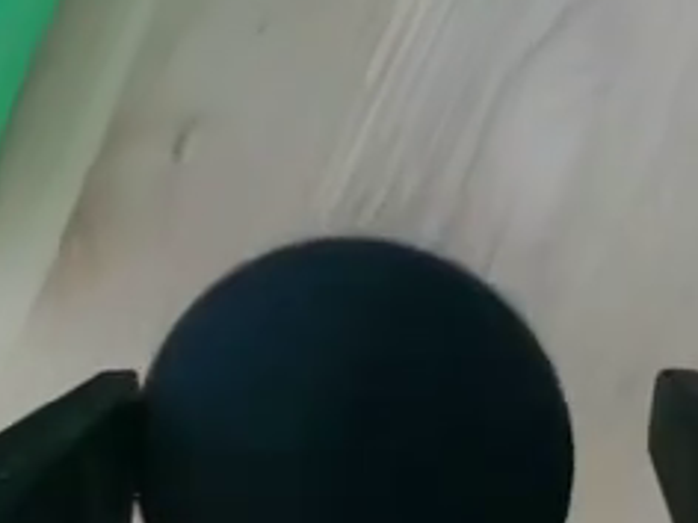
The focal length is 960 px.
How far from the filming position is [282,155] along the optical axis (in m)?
0.196

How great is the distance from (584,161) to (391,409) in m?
0.108

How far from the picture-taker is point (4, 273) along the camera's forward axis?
0.653 ft

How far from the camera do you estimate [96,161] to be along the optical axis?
198mm

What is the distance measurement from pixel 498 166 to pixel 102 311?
0.086 meters

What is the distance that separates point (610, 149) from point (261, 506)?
120 mm

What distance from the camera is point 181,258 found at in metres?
0.197

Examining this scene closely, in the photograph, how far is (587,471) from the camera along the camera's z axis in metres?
0.192

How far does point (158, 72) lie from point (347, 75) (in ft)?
0.129

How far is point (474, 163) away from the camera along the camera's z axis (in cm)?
19.4

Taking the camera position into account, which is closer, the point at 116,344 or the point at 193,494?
the point at 193,494

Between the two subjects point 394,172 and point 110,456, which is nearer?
point 110,456

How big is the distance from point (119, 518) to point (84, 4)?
134 mm

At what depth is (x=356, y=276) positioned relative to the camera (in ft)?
0.337

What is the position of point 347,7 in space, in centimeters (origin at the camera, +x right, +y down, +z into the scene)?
(-0.1, -5.2, 19.5)

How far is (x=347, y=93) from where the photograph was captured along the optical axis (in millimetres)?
195

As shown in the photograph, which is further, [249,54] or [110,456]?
[249,54]

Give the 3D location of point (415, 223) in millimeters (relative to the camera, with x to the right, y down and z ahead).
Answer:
(13, -8, 194)

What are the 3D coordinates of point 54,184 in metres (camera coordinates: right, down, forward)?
(-0.062, -0.016, 0.198)

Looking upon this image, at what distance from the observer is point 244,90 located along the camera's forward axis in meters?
0.196
